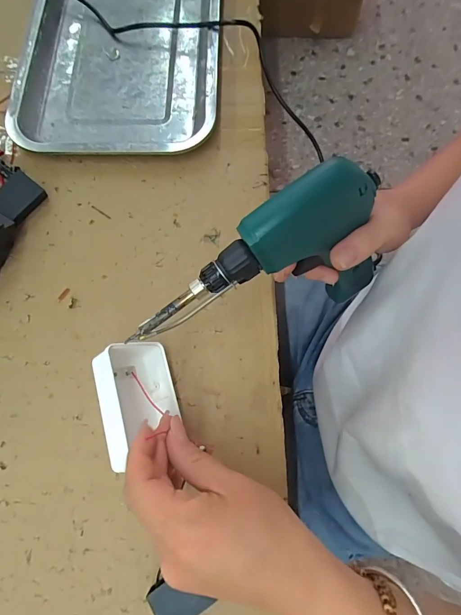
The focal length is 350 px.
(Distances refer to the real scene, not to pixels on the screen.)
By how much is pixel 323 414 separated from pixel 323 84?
1.526 m

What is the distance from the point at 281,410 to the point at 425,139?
1.518 meters

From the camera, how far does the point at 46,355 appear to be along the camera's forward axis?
0.303m

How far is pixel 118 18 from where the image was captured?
409 millimetres

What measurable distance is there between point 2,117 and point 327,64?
154.8 cm

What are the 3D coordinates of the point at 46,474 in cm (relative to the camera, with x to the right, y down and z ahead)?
(-14.6, 13.2, 27.7)

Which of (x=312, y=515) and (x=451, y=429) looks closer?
(x=451, y=429)

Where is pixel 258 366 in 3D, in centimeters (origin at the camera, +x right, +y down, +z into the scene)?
(2.4, 5.0, 30.0)

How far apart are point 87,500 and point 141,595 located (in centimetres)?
7.7

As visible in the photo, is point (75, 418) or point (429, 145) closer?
point (75, 418)

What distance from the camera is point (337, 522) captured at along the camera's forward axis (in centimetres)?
38.1

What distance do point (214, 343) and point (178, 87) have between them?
288 millimetres

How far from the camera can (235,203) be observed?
0.347 meters

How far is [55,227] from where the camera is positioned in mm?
337

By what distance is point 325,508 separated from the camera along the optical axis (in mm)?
382

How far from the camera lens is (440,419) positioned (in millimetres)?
181

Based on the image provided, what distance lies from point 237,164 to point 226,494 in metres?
0.297

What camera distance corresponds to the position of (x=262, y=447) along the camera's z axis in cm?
28.2

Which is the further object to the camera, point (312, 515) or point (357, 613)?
point (312, 515)

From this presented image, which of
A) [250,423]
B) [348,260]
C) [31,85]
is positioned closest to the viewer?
[348,260]

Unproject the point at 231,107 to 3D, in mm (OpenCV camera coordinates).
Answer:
(1, -216, 378)

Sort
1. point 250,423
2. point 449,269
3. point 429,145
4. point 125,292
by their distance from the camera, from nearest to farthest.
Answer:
point 449,269
point 250,423
point 125,292
point 429,145

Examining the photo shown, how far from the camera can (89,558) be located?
26.1cm
